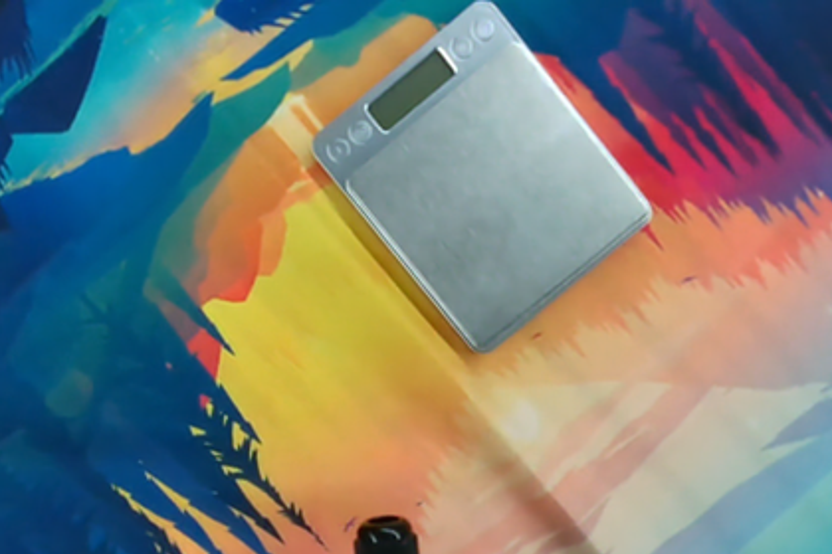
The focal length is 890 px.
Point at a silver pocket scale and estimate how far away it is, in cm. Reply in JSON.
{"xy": [480, 177], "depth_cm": 41.7}
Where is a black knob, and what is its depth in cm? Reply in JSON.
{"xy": [387, 553], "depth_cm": 34.2}
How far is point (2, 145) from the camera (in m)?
0.420
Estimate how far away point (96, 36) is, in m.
0.417
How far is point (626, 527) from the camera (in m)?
0.446
